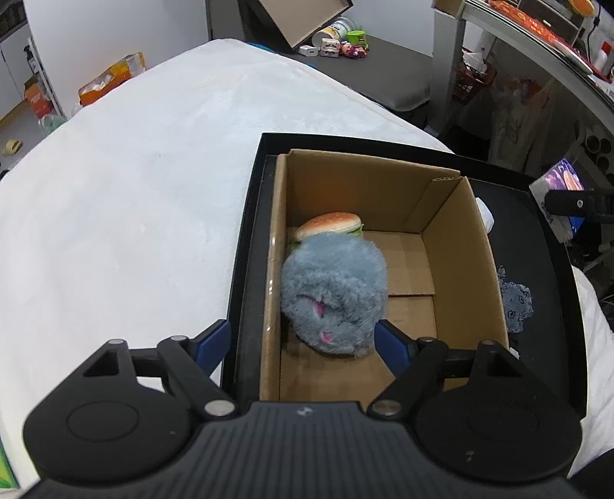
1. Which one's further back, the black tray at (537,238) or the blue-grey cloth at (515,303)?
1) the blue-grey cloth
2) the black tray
2) the black tray
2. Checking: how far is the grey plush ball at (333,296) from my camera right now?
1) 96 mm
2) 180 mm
2) 180 mm
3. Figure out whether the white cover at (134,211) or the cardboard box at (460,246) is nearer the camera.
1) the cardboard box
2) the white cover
1) the cardboard box
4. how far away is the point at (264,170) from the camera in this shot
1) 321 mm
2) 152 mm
1) 321 mm
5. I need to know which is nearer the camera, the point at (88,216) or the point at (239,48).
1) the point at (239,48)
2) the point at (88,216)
2) the point at (88,216)
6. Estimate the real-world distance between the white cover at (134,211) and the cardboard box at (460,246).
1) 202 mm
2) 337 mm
2) 337 mm
